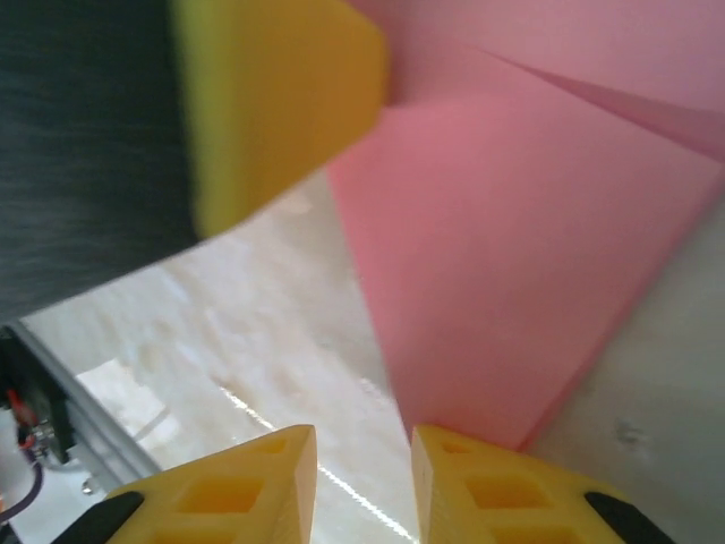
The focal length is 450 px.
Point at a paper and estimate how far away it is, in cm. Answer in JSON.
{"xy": [512, 214], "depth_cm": 7.3}
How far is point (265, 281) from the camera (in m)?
0.118
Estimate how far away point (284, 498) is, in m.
0.062
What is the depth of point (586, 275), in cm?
6.8
